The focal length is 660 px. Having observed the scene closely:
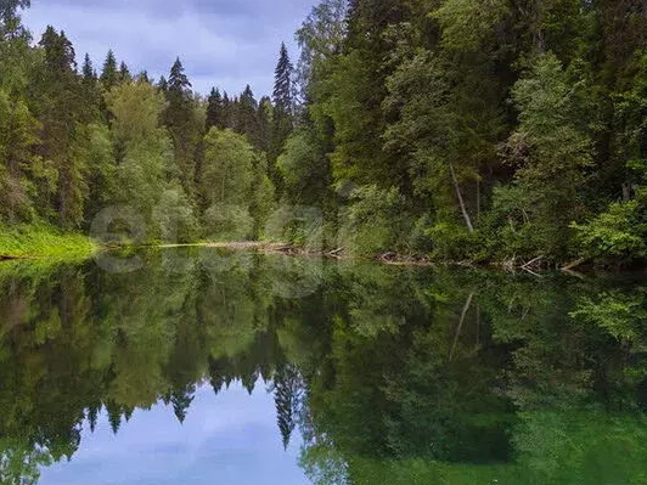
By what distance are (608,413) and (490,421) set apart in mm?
1482

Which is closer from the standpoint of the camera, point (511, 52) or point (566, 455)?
point (566, 455)

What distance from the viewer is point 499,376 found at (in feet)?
34.4

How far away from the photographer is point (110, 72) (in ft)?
239

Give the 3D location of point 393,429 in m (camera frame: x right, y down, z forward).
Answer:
(0.78, 2.18, 7.85)

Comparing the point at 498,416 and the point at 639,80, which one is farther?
the point at 639,80

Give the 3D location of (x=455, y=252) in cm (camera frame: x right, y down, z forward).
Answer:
(622, 47, 3316)

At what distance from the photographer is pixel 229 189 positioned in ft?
235

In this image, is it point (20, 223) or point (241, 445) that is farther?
point (20, 223)

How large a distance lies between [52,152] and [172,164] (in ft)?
64.8

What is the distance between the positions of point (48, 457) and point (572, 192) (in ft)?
82.8

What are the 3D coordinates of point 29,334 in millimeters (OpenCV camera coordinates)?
(-6366, 2014, 13474)

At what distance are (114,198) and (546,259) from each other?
131ft

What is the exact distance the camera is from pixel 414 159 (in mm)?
32895

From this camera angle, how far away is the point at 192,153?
74.1 m

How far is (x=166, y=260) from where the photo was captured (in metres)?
42.5

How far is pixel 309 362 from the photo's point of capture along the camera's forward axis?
11706 millimetres

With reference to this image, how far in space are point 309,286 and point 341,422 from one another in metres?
17.0

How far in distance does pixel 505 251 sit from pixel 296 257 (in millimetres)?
18527

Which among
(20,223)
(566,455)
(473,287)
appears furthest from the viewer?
(20,223)

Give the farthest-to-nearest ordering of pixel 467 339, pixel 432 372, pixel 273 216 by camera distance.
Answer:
pixel 273 216, pixel 467 339, pixel 432 372

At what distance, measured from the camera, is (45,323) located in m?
15.0

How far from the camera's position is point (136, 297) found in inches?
843
